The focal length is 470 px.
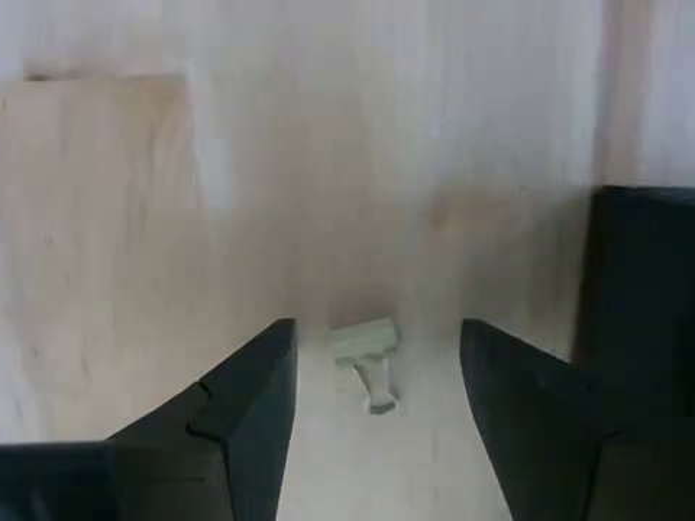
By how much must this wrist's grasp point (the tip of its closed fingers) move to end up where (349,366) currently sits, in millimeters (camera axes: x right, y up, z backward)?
(-9, -8, -5)

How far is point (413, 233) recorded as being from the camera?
0.350 feet

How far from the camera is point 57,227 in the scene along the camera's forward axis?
0.10m

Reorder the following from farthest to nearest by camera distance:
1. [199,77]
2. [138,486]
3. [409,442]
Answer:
[409,442] → [199,77] → [138,486]

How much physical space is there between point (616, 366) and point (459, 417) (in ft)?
0.12

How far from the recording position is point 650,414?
64 mm

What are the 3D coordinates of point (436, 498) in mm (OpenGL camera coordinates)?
(23, -63, -124)

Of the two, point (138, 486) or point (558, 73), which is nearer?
point (138, 486)

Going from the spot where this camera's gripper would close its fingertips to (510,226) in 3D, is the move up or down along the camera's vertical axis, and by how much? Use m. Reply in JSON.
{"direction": "up", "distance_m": 0.026}

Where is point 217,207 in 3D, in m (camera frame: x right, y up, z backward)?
(-0.028, 0.012, -0.104)

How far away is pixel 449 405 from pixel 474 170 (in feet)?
0.19

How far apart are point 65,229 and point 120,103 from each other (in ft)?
0.10

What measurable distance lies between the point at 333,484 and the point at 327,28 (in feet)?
0.36

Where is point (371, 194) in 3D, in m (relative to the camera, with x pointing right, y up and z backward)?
(0.005, 0.015, -0.104)

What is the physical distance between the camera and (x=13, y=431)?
0.378 ft

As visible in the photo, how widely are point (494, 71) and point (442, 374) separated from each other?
70mm

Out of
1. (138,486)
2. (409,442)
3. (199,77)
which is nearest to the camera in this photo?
(138,486)

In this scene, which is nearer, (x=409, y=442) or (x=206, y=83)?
(x=206, y=83)

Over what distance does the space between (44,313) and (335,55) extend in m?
0.09

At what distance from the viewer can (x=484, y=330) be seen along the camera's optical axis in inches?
3.86

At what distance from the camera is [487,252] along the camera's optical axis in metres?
0.11

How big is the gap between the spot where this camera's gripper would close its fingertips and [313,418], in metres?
0.03

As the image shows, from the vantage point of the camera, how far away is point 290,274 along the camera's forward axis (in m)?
0.11

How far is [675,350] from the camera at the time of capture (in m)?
0.09

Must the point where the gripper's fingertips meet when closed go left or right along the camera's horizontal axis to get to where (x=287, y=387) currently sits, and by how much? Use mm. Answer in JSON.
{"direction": "left", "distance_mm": 21}

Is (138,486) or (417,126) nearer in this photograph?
(138,486)

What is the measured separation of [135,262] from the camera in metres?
0.11
